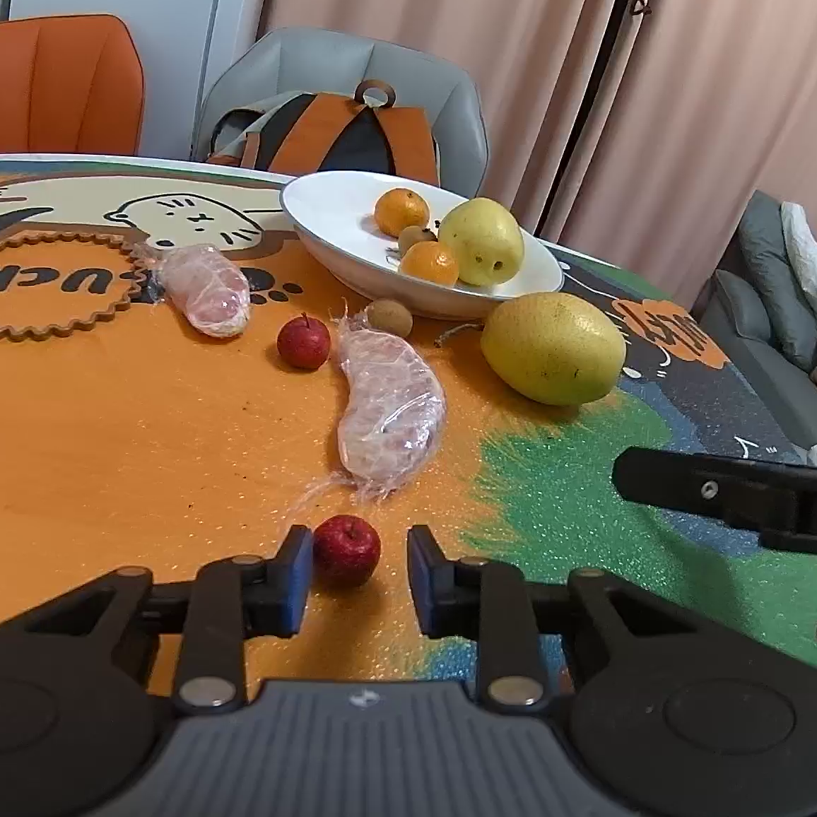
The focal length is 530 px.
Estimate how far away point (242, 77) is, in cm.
73.2
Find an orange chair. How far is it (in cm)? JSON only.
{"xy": [29, 83], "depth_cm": 72.6}
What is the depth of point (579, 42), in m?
1.191
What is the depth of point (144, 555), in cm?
16.8
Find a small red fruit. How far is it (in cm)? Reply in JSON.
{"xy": [347, 550], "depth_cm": 16.9}
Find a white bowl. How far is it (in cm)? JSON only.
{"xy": [340, 253], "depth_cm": 28.8}
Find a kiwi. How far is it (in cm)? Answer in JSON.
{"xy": [393, 316], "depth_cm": 28.5}
